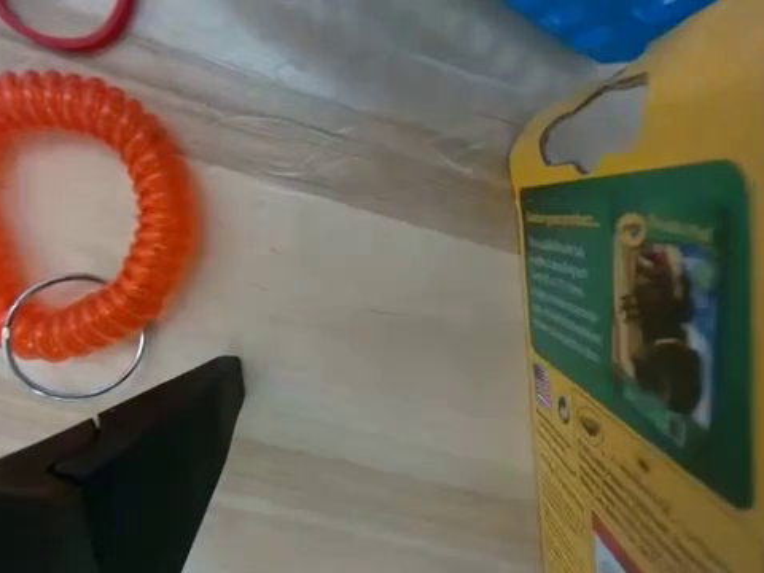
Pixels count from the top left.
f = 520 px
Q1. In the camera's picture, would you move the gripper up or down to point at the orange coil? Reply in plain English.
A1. Up, toward the orange coil.

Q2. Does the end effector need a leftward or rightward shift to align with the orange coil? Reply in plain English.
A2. Easy: left.

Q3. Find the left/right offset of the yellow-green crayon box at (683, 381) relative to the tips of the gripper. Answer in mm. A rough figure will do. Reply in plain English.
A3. Close to 25 mm to the right.

